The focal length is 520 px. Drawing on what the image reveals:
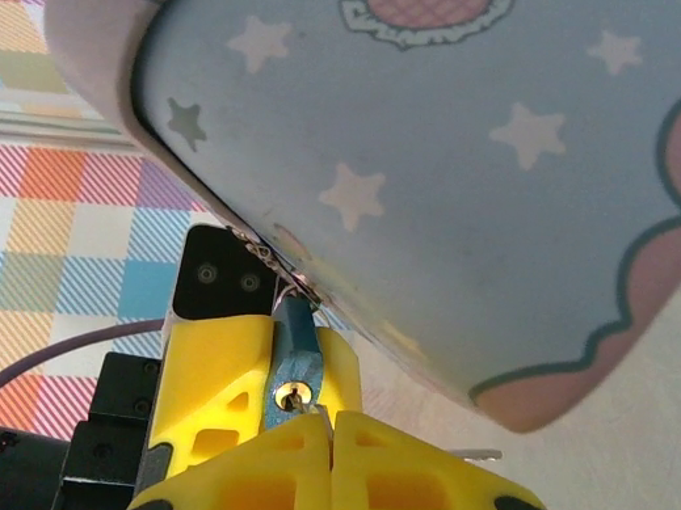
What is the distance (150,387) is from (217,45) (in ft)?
0.494

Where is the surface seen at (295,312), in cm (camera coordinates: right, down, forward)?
(-1.1, 1.4, 12.4)

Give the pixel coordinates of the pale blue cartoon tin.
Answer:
(459, 129)

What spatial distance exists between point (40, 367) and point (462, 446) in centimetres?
62.0

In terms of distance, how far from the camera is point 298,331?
11.7 centimetres

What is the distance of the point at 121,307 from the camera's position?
0.752 m

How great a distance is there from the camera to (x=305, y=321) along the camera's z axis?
0.400 feet

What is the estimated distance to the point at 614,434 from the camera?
7.88 inches

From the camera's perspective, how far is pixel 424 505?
74 mm

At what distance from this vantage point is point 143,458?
0.408ft

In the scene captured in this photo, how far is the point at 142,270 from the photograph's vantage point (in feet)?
2.538

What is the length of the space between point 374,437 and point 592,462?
0.562 ft

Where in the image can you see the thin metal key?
(320, 413)

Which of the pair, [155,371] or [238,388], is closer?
[238,388]

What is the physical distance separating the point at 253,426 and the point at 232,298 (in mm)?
94

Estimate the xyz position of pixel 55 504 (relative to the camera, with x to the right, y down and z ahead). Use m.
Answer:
(-0.089, 0.078, 0.158)

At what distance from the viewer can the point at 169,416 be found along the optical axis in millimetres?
120

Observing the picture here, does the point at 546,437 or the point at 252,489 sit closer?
the point at 252,489

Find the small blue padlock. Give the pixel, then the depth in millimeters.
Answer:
(293, 354), 112 millimeters

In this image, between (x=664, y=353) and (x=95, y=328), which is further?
(x=95, y=328)
